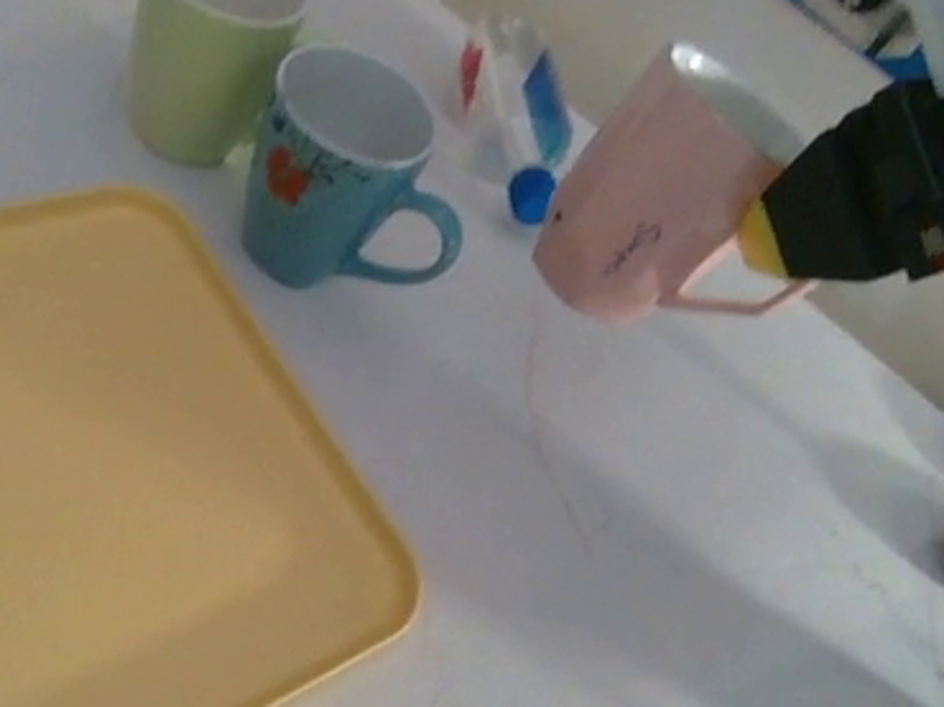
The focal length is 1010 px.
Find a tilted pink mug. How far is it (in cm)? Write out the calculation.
Location: (631, 220)
Endpoints: (615, 318), (778, 116)
Span in pixels = √((778 − 615)² + (318 − 116)²) = 260 px
Actual span ≈ 11.1 cm
Distance from the camera = focal length × actual span / span in pixels = 1010 × 11.1 / 260 = 43.1 cm
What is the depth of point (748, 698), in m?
0.48
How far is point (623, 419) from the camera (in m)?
0.56
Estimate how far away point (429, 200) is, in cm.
47.1
